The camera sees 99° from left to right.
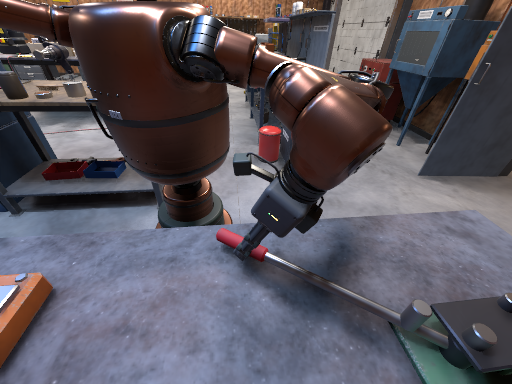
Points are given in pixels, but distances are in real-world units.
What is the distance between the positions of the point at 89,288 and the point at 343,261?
475 mm

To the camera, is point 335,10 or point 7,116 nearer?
point 7,116

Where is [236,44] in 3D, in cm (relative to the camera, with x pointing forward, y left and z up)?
(45.3, 4.1, 30.7)

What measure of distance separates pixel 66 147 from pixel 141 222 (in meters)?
1.956

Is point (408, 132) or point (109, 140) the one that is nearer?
point (109, 140)

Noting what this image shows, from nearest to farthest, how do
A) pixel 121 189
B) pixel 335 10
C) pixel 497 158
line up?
1. pixel 121 189
2. pixel 335 10
3. pixel 497 158

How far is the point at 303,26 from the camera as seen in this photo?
2916mm

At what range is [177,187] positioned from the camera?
0.882 metres

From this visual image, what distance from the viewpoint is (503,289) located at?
15.95 inches

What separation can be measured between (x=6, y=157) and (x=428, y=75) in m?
4.300

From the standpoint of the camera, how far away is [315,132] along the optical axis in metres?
0.213

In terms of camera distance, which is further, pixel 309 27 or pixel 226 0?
pixel 226 0

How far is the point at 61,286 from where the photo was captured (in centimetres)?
38.2

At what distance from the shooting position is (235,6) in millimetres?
6006

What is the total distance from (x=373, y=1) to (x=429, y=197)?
419.0 centimetres

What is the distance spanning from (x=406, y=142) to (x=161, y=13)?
369.2 cm

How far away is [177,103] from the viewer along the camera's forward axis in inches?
21.85

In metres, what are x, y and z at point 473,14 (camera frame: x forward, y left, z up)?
(2.330, -2.329, 1.901)

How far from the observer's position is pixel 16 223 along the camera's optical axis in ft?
5.508

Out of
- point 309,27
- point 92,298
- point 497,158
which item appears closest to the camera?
point 92,298

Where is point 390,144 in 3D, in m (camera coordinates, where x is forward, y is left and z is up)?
(3.142, -1.942, 0.686)

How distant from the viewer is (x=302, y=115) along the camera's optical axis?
0.218 m

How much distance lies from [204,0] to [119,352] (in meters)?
7.827
